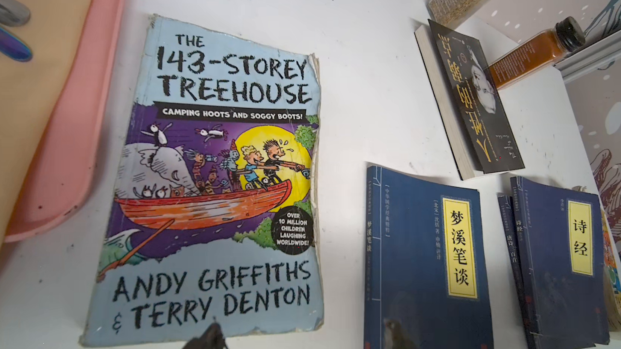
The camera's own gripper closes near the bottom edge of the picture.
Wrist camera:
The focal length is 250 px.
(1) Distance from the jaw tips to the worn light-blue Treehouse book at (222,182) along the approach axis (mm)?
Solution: 102 millimeters
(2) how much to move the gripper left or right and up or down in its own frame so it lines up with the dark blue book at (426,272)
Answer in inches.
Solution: Right by 4.9 inches; down by 3.7 inches
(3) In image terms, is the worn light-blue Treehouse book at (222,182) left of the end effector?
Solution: Yes
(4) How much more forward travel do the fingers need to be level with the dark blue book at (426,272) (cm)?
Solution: 12.6 centimeters
